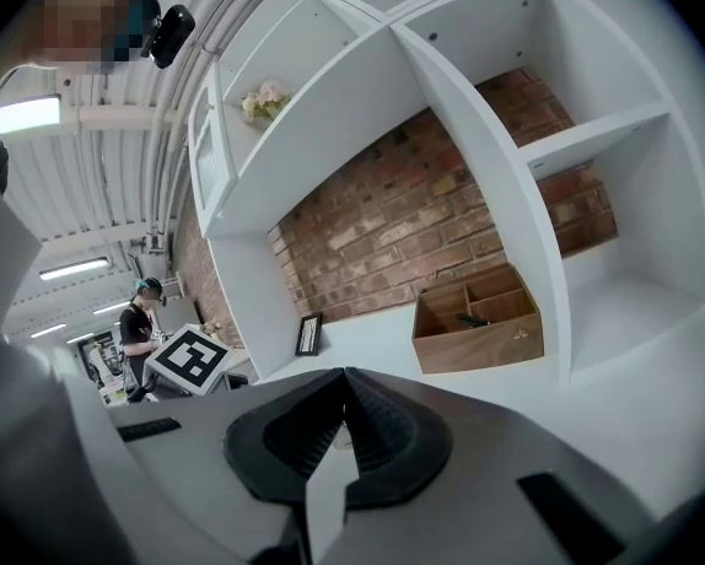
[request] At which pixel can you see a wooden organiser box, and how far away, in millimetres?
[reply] column 478, row 321, 242mm
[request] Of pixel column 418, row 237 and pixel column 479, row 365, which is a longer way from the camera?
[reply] pixel column 418, row 237
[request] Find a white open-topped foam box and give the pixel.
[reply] not in frame
